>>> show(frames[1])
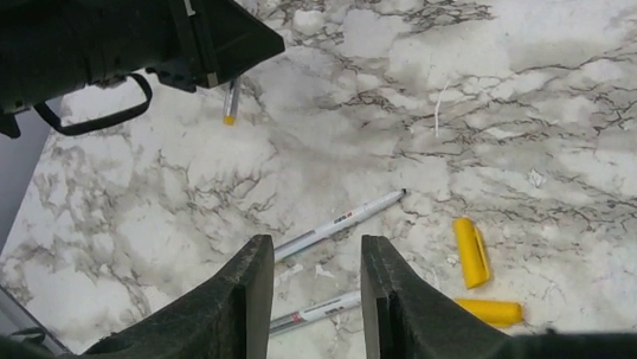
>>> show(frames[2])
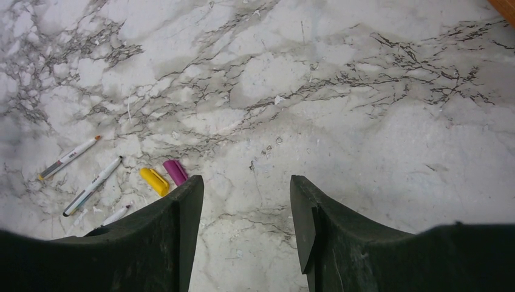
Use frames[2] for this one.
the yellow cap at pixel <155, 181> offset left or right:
left: 106 millimeters
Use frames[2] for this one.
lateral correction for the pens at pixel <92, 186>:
left: 201 millimeters
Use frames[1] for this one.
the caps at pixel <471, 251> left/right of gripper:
right
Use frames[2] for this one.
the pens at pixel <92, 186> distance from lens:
328 millimeters
